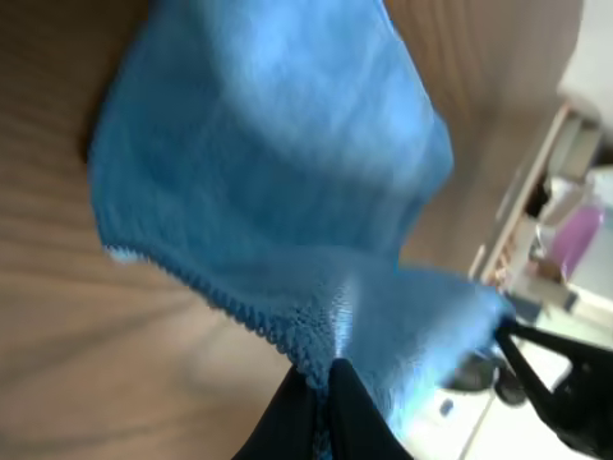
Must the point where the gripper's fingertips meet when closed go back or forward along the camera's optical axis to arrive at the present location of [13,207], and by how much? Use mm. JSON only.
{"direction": "forward", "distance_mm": 22}

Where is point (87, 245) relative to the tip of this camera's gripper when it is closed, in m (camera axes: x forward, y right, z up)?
(0.045, -0.074, 0.029)

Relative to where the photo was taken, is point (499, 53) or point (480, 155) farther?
point (480, 155)

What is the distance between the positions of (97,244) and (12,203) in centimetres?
3.1

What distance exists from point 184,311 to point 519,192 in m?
1.154

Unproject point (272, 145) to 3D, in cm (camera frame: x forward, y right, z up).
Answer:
(19.3, -1.6, 3.9)

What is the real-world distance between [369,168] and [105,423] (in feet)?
0.685

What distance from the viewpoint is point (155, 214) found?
153 mm

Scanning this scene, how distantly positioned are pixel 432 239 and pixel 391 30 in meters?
0.328

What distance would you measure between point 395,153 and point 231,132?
0.167 m

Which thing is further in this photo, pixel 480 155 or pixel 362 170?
pixel 480 155

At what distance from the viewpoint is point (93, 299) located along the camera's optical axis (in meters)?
0.151

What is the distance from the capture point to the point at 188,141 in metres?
0.156

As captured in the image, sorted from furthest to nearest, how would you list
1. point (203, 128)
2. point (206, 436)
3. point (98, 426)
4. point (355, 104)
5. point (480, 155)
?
1. point (480, 155)
2. point (206, 436)
3. point (355, 104)
4. point (98, 426)
5. point (203, 128)

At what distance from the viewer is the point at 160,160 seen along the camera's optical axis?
15.0 centimetres

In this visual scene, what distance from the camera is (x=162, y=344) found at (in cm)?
19.1

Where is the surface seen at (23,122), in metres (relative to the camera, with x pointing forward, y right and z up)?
(0.110, -0.075, 0.029)

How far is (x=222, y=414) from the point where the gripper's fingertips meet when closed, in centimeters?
19.8

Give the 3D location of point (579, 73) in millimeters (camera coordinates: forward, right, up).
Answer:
(979, 659, 378)

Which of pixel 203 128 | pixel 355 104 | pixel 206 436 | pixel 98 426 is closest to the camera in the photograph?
pixel 203 128

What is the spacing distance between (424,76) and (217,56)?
196 millimetres

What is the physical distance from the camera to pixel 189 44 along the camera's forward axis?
0.139 meters

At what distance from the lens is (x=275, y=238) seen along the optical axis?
0.726 feet

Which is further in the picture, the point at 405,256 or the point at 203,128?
the point at 405,256

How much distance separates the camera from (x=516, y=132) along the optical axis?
692 mm

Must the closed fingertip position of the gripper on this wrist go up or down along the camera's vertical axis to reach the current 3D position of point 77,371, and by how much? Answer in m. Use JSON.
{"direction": "down", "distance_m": 0.020}

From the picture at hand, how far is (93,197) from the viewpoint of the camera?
13.4 cm
